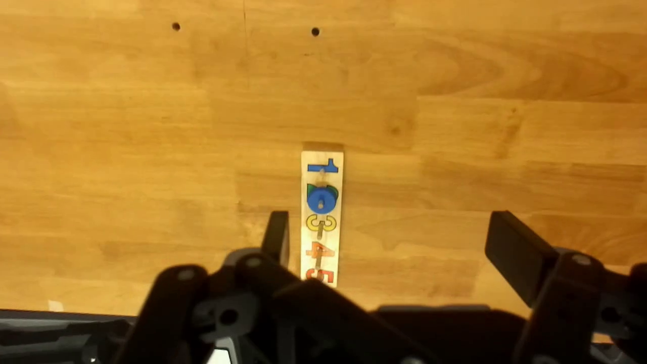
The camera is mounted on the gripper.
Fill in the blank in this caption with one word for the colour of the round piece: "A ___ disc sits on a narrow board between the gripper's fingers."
Blue
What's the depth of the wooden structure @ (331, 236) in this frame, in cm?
52.2 centimetres
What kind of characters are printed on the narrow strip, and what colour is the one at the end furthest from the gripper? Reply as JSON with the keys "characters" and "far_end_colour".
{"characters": "numbers", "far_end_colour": "blue"}
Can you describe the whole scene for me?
The camera looks down past a dark gripper with two open fingers at a wooden surface. A narrow pale board with coloured markings and small pegs lies on it, and a round piece sits on one of the pegs. The rest of the surface is mostly bare, apart from two small dark holes near the top.
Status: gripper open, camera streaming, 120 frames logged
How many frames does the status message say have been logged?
120 frames
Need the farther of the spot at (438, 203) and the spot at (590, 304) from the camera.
The spot at (438, 203)
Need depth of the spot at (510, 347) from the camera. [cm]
8.3 centimetres
